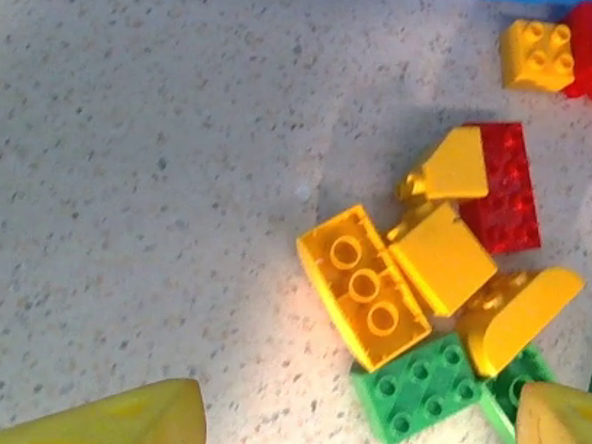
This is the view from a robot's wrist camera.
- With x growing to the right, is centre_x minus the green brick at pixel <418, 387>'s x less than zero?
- Yes
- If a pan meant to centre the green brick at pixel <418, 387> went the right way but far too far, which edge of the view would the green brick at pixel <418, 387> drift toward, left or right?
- Left
